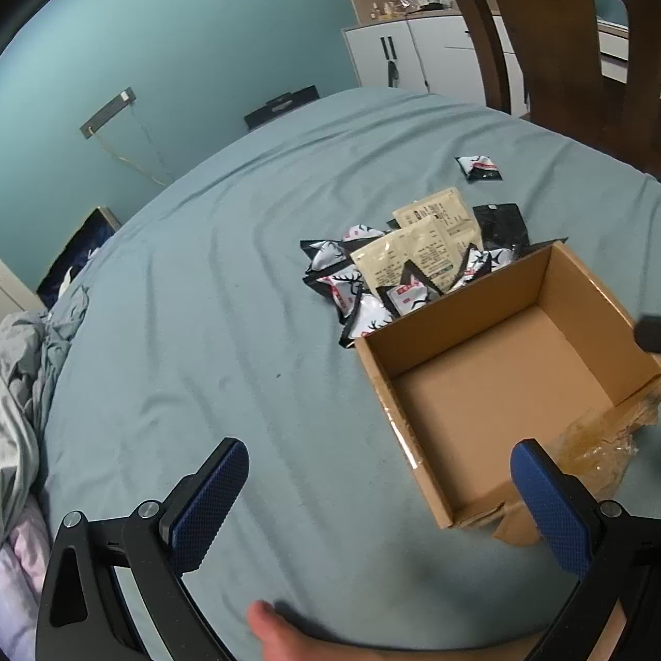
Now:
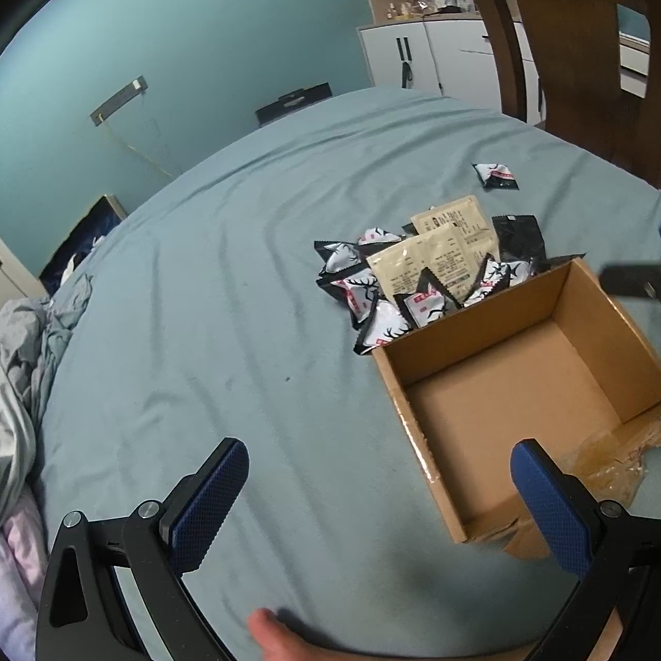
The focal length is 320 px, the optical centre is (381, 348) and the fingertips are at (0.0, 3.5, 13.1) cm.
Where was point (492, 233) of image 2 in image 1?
[474, 223]
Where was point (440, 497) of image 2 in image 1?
[424, 482]
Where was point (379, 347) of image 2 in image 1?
[361, 338]
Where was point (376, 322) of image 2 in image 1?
[360, 316]
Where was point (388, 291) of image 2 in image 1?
[372, 285]
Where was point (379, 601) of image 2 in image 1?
[376, 593]
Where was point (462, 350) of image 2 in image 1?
[446, 339]
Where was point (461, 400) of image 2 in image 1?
[448, 389]
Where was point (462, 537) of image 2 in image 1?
[447, 522]
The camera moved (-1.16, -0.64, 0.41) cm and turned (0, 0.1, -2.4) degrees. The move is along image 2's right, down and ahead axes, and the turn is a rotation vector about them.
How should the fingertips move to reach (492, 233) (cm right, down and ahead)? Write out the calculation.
Match in image 1: (474, 223)
Lens distortion: too large to triangulate
Depth by eye ≈ 29.4 cm
Right of the camera ≈ 11.2 cm
Down from the camera ≈ -11.6 cm
From the fingertips = (right, down, depth) − fingertips = (11.2, -11.6, 29.4) − (0.0, 3.5, 13.1) = (11.2, -15.1, 16.3) cm
Is that point where the fingertips would close? no
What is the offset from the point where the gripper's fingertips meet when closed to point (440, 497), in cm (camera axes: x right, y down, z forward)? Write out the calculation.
Match in image 1: (424, 482)
Lens distortion: too large to triangulate
Depth by eye ≈ 15.3 cm
Right of the camera ≈ 3.1 cm
Down from the camera ≈ 7.8 cm
From the fingertips = (right, down, depth) − fingertips = (3.1, 7.8, 15.3) − (0.0, 3.5, 13.1) = (3.1, 4.3, 2.2) cm
Is that point where the fingertips would close? no
